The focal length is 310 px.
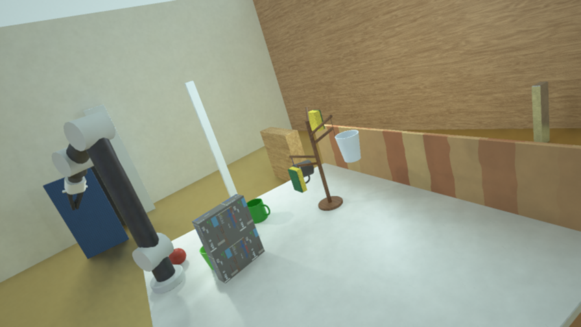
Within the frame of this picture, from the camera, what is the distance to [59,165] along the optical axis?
1.181 meters

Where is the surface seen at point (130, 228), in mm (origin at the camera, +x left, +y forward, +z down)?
(593, 1166, 242)

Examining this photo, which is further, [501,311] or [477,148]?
[477,148]

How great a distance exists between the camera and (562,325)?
0.689 m

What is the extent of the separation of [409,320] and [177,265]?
0.938 meters

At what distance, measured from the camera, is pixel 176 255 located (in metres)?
1.362

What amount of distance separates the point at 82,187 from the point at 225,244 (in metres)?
0.661

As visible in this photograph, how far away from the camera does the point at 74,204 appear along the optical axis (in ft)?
4.418

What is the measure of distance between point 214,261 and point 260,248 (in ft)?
0.665

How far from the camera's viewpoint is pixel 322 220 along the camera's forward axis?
138.4 centimetres

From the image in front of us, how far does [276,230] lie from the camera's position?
1424 millimetres

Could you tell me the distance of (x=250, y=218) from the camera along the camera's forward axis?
1237 mm

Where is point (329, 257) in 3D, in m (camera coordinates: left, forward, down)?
(-0.139, 1.133, 0.340)

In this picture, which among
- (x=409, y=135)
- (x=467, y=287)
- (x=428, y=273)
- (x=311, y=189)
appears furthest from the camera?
(x=311, y=189)

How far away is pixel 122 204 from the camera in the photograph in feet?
3.709

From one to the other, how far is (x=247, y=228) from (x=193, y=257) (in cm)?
36.8

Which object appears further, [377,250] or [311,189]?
[311,189]
